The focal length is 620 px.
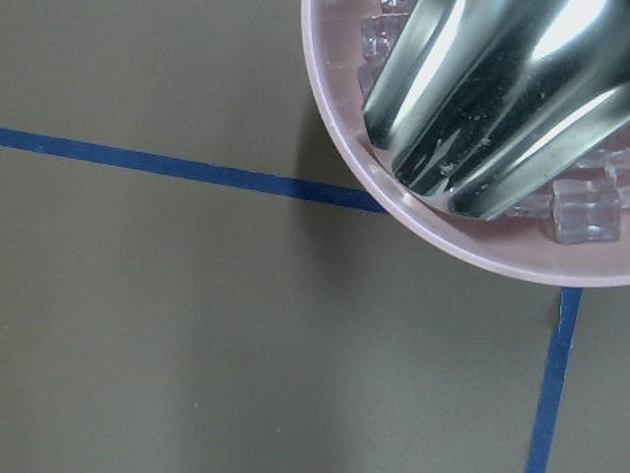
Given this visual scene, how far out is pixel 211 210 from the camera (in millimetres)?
334

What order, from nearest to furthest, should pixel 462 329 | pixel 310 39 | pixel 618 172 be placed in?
1. pixel 310 39
2. pixel 618 172
3. pixel 462 329

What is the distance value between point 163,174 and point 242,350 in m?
0.10

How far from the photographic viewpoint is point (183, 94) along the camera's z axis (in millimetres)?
332

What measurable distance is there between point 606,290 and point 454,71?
0.15 m

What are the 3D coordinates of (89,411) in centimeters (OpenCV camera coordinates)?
(-12.6, 9.8, 34.5)

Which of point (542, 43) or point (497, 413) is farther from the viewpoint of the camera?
point (497, 413)

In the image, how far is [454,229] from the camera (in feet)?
0.87

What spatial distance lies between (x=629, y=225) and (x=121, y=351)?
0.26 meters

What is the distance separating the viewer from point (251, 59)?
328 mm

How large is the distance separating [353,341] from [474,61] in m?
0.16

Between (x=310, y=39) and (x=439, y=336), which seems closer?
(x=310, y=39)

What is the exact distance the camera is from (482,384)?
32.6cm

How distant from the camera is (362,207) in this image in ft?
1.07

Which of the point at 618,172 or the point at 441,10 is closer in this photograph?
the point at 441,10

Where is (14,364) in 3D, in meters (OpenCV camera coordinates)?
(-0.171, 0.073, 0.347)

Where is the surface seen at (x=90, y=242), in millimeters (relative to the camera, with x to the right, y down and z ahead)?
(-124, 3, 340)

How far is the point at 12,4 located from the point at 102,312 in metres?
0.18

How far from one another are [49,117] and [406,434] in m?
0.26

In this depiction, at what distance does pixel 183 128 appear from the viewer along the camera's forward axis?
333 mm

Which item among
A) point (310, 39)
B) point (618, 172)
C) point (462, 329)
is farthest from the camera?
point (462, 329)

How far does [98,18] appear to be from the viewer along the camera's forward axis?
0.33 meters

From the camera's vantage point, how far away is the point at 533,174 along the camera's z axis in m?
0.25
